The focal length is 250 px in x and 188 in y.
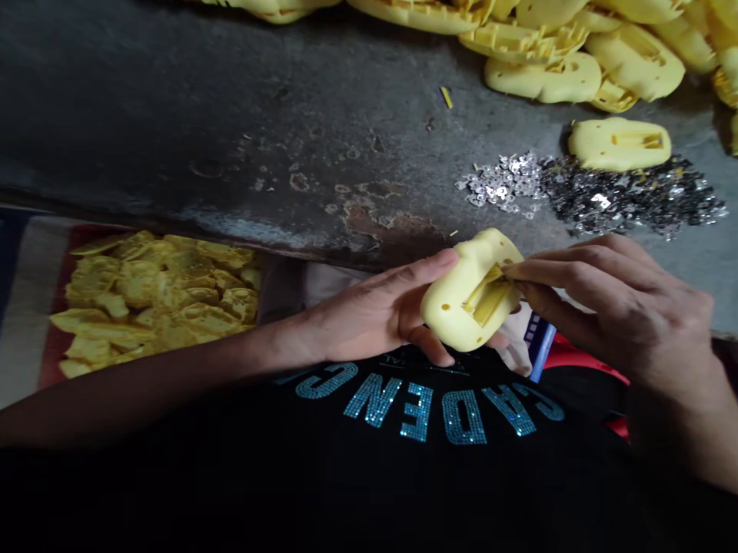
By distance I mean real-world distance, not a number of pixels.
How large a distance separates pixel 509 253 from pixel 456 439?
0.153m

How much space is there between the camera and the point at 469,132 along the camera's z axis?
224 millimetres

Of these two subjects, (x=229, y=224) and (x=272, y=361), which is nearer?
(x=272, y=361)

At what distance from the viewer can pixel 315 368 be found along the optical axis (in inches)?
6.89

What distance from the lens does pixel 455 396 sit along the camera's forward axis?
0.500ft

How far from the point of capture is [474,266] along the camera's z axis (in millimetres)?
139

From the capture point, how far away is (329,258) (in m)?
0.229

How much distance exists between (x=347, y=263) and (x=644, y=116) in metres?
0.388

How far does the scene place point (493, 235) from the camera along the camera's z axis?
0.161 metres

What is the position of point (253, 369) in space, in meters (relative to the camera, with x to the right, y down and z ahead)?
(-0.069, 0.077, 0.181)

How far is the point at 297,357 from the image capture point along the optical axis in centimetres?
17.7

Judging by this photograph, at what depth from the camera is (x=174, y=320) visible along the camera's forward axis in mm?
665

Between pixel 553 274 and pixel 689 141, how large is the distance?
34.8cm

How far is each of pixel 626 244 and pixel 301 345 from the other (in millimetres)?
205

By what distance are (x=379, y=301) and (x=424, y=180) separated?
16.6cm

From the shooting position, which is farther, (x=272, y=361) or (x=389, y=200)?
(x=389, y=200)

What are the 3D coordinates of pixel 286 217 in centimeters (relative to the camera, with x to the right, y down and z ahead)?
(-6.6, -6.7, 23.4)

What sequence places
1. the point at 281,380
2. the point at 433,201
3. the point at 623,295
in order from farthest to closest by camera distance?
the point at 433,201
the point at 281,380
the point at 623,295

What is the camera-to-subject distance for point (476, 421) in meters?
0.136

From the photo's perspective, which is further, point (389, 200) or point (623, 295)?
point (389, 200)

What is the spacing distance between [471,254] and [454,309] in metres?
0.047

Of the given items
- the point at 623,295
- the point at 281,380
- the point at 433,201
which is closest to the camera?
the point at 623,295

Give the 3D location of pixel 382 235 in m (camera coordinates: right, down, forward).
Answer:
(0.013, -0.049, 0.226)
